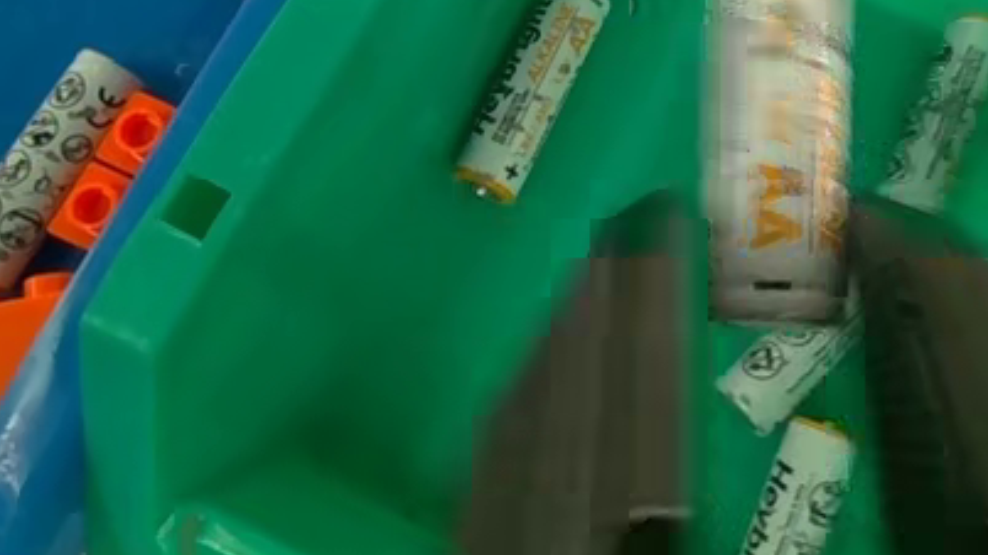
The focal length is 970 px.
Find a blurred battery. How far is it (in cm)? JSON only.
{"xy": [780, 67], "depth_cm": 10.1}
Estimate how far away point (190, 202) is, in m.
0.115
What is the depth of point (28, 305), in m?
0.172
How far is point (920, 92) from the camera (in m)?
0.208
